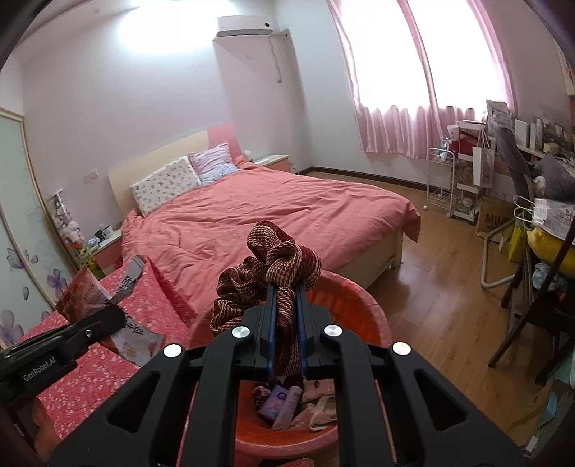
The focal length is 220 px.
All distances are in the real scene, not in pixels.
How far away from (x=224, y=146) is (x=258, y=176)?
0.753 m

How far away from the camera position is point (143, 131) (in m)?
1.759

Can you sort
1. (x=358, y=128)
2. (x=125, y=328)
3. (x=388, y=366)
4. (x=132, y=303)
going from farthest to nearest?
(x=358, y=128), (x=132, y=303), (x=125, y=328), (x=388, y=366)

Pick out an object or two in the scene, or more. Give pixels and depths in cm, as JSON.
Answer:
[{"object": "scrunchie", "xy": [270, 273], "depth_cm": 11.5}, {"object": "bed", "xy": [288, 211], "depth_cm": 113.0}, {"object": "floor", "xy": [449, 305], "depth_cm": 87.8}, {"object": "basket", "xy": [345, 298], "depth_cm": 30.1}, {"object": "curtains", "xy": [413, 129], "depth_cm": 168.1}]

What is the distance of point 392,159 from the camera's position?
215.1 centimetres

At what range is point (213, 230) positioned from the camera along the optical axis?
3.827ft

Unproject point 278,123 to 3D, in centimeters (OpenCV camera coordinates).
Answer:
(-12.9, -146.6, 270.2)

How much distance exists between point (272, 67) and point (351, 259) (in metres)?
2.842

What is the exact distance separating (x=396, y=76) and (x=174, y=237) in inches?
92.19

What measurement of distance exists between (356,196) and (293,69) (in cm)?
256.8

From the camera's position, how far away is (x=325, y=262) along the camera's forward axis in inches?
29.58

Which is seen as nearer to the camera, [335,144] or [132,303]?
[132,303]

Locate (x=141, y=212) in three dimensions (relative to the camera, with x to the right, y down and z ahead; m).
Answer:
(-1.435, -0.209, 1.819)

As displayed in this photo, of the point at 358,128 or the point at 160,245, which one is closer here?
the point at 160,245

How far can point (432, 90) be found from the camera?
132.9cm

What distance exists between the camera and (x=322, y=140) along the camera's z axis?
281.6 cm

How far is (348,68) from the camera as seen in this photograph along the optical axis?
1.872 meters

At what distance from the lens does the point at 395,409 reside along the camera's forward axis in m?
0.048
